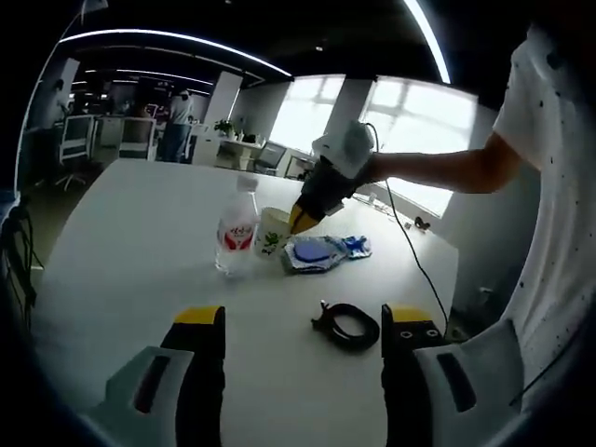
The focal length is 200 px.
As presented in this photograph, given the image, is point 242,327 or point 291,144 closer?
point 242,327

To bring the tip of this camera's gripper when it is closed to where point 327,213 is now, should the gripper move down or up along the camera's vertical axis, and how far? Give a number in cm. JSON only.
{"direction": "up", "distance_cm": 6.4}

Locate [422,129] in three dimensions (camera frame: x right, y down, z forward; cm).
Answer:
(160.0, -124.3, 207.6)

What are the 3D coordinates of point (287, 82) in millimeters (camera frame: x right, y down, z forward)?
(-411, -3514, 4014)

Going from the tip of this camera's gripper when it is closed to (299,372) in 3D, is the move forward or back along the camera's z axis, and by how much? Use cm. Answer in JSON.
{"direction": "forward", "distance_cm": 6.9}

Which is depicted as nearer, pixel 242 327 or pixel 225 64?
pixel 242 327

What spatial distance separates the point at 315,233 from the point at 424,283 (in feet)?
1.376

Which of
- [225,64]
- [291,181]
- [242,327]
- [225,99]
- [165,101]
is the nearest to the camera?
[242,327]

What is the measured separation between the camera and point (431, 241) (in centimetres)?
124.2

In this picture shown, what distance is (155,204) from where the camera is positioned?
41.0cm

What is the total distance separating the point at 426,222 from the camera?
6.813 ft

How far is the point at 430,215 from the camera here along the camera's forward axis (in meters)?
2.043

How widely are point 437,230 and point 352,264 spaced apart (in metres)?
2.088

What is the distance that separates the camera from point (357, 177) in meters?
0.273

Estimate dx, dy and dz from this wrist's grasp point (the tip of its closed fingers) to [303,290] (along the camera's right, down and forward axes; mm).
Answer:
(2, 78, 231)

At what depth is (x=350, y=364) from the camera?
0.223 metres

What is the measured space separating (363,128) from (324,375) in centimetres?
32.4

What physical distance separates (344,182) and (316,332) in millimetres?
234

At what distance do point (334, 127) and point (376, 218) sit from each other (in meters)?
2.460

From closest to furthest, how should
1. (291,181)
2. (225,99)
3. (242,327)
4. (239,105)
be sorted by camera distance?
(242,327) < (291,181) < (225,99) < (239,105)

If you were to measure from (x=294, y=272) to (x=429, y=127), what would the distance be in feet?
8.891

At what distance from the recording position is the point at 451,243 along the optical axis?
184.4cm

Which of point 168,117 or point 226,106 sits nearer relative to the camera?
point 168,117

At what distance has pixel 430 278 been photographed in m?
0.603

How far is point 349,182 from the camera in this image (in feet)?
0.931

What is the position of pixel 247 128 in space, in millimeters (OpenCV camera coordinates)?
(-1654, -2732, 5127)

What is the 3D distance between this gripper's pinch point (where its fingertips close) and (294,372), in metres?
0.154
